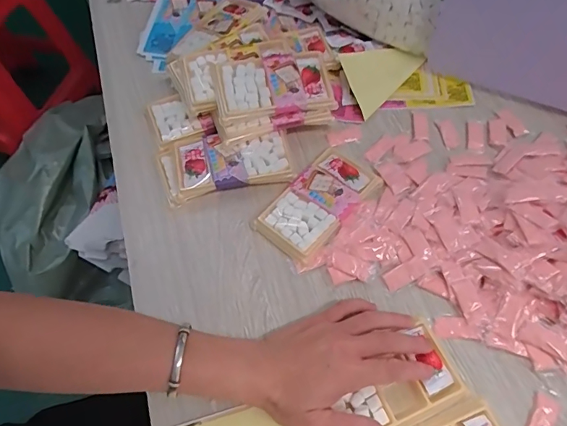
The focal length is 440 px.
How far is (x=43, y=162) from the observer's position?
102.5 centimetres

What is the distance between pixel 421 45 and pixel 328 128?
0.184 m

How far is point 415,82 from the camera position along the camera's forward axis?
592 millimetres

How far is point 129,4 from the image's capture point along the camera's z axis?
0.733 m

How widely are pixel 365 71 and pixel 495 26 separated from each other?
164 mm

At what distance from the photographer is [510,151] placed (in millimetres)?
521

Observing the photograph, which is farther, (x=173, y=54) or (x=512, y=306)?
(x=173, y=54)

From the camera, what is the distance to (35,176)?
1.029 meters

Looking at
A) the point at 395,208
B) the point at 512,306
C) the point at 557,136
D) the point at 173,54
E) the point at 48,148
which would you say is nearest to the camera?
the point at 512,306

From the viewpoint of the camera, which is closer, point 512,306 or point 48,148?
point 512,306

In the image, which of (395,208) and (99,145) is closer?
(395,208)

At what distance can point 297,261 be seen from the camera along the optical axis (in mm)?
451

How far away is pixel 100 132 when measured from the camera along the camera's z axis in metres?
1.073

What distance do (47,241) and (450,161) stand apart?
895 mm

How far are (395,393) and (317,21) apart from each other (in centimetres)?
52.2

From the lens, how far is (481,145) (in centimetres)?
52.6

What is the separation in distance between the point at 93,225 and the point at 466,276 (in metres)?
0.713

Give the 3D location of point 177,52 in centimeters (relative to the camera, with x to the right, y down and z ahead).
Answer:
(-14.2, -21.4, 58.7)

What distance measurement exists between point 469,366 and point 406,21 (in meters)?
0.427

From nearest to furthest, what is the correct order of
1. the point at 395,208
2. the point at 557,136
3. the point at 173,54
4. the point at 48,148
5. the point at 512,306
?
the point at 512,306 → the point at 395,208 → the point at 557,136 → the point at 173,54 → the point at 48,148

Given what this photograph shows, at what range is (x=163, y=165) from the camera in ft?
1.708

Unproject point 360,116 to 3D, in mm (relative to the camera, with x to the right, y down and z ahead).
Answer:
(99, -124, 564)

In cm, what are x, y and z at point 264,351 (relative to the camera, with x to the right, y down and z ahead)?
(-1.6, 11.9, 37.8)
